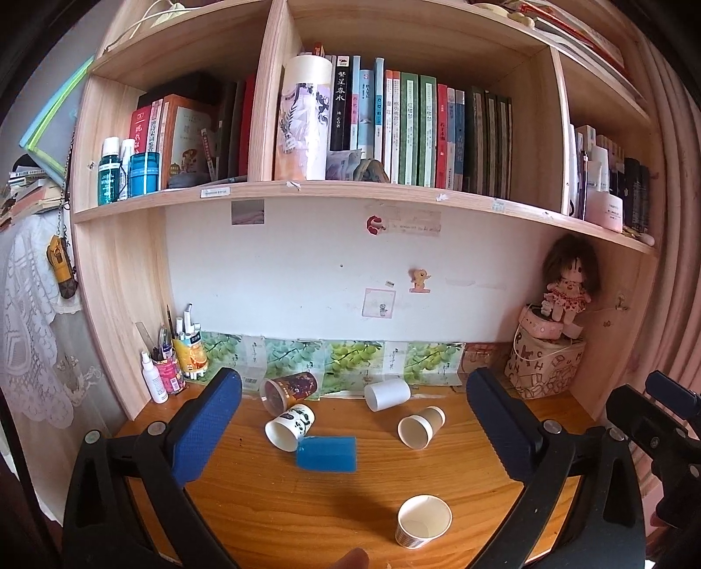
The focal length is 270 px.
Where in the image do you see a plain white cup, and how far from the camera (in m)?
(387, 394), 0.548 m

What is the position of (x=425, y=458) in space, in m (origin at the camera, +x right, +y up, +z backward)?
(0.141, -0.315, -0.429)

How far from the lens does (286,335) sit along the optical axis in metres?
0.655

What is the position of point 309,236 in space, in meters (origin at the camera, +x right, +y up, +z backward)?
(-0.092, 0.123, -0.577)

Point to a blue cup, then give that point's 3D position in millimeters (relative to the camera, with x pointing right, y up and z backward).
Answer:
[327, 453], at (-40, -265, -386)

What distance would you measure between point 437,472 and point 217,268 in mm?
653

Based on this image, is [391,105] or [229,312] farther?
[229,312]

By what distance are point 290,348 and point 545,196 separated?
636mm

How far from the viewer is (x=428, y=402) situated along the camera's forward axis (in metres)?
0.584

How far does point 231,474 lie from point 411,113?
682mm

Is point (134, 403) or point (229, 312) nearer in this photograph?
point (134, 403)

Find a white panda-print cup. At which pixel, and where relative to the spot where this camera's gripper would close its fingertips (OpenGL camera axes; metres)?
(290, 427), offset (-0.107, -0.202, -0.293)

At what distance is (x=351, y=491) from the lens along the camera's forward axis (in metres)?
0.360

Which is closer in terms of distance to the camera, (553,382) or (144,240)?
(144,240)

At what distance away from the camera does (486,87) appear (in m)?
0.389

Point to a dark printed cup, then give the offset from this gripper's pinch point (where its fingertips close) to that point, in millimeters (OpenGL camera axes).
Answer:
(289, 391), offset (-127, -167, -388)

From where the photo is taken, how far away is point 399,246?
0.583 meters

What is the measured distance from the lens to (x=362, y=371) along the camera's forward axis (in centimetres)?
68.7

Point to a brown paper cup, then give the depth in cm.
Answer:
(421, 427), 44.0 cm

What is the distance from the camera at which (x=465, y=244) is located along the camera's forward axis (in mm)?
579

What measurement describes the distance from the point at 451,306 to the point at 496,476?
41.1cm

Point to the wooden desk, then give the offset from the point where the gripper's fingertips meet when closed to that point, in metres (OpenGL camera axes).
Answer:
(272,504), offset (-0.127, -0.305, -0.190)

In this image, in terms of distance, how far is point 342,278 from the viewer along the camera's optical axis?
0.608 meters
